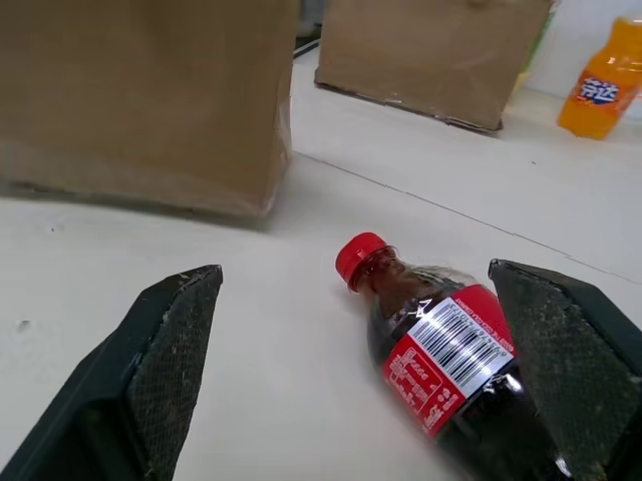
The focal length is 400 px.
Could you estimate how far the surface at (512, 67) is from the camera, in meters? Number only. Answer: 0.391
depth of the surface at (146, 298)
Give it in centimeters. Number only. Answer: 7.6
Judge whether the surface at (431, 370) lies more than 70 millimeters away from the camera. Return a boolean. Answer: true
